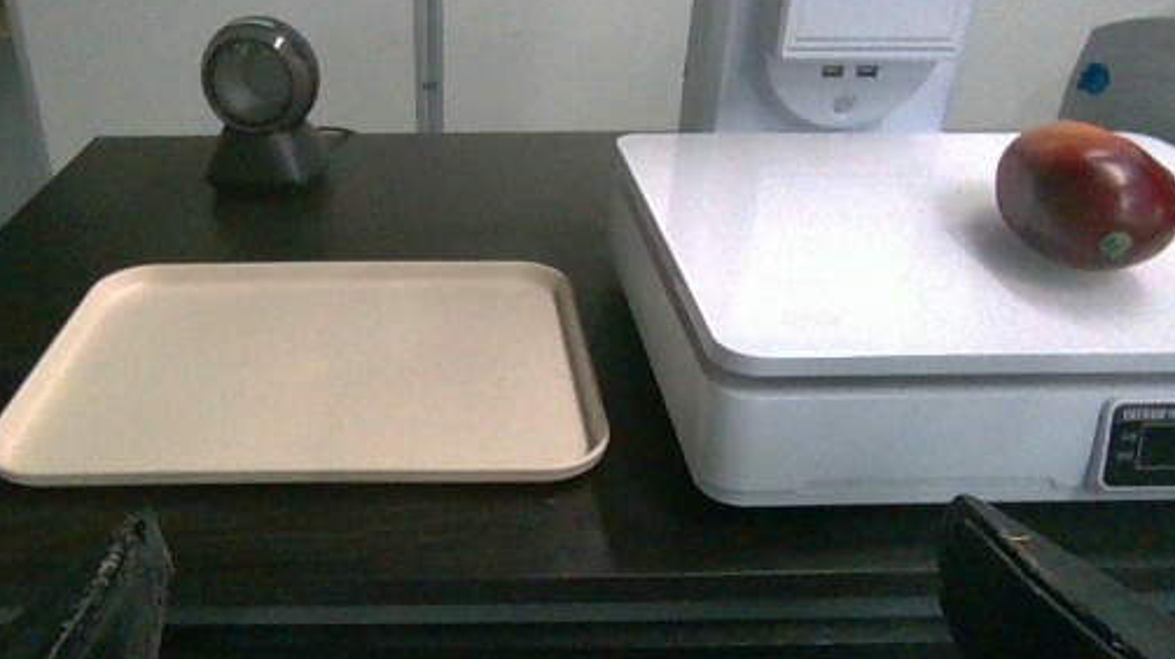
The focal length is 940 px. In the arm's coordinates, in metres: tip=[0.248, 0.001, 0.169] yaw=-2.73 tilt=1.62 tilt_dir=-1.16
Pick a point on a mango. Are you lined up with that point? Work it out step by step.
Mango: at (1089, 195)
Going straight down, the gripper lands: below the image
Error right in the image ~ 0.262 m
Error up in the image ~ 0.302 m
Image right, in the arm's axes = (cos(yaw), sin(yaw)) = (cos(-2.73), sin(-2.73)) = (-0.916, -0.400)
Image up, in the arm's axes = (-sin(yaw), cos(yaw)) = (0.400, -0.916)
Move = error right * image right + error up * image up = 0.262 * (-0.916, -0.400) + 0.302 * (0.400, -0.916) = (-0.119, -0.381) m
Goal = tip + move = (0.248, 0.001) + (-0.119, -0.381) = (0.129, -0.380) m
Length of the move = sqrt((-0.119)**2 + (-0.381)**2) = 0.399 m
Lined up (within 0.02 m)? 0.399 >= 0.02, so no
